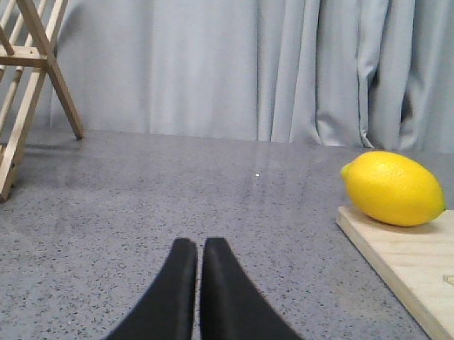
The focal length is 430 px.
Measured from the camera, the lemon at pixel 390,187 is 37.8 cm away.
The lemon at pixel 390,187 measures 6.3 cm across.
